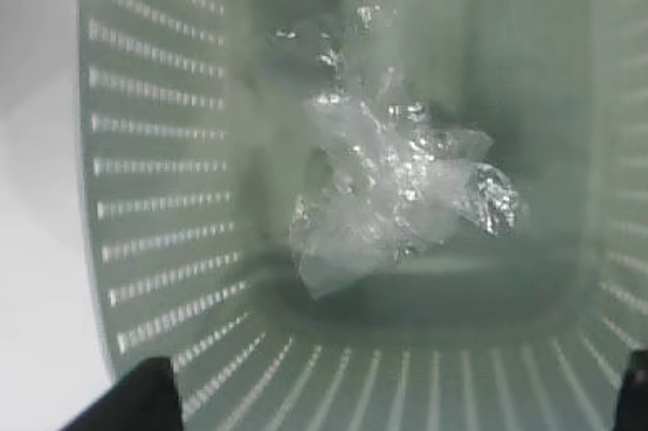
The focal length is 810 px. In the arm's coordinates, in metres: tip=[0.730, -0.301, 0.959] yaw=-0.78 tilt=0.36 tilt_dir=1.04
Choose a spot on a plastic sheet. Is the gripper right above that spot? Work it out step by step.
Plastic sheet: at (390, 189)
Spot straight below the gripper: (427, 242)
Gap right in the picture ≈ -0.013 m
Gap up in the picture ≈ 0.018 m
Picture right, in the arm's axes = (cos(yaw), sin(yaw)) = (cos(-0.78), sin(-0.78)) = (0.711, -0.703)
Picture up, in the arm's axes = (-sin(yaw), cos(yaw)) = (0.703, 0.711)
Move = gap right · picture right + gap up · picture up = -0.013 · (0.711, -0.703) + 0.018 · (0.703, 0.711) = (0.003, 0.022) m
New position = tip + move = (0.730, -0.301) + (0.003, 0.022) = (0.733, -0.279) m
Distance to move = √(0.003² + 0.022²) = 0.022 m
Lined up (within 0.02 m)? 0.022 ≥ 0.02, so no
